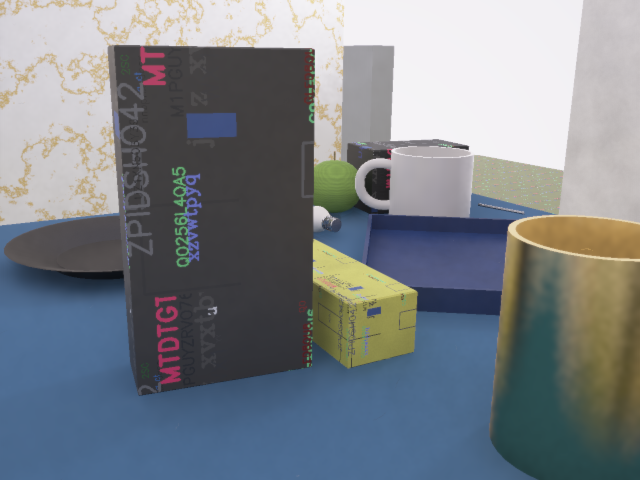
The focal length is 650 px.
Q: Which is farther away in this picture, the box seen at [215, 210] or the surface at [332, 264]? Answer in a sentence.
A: Between the box seen at [215, 210] and the surface at [332, 264], the greater distance from the camera belongs to the surface at [332, 264].
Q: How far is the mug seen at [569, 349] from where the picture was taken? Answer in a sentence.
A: In camera coordinates, the mug seen at [569, 349] has a depth of 25.2 cm.
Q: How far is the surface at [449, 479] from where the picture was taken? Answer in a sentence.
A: The distance between the lens and the surface at [449, 479] is 27.1 cm.
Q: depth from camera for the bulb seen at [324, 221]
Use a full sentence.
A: The distance between the camera and the bulb seen at [324, 221] comes out to 62.6 cm.
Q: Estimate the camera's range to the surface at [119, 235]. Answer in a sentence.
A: From the lens, the surface at [119, 235] is about 60.3 cm away.
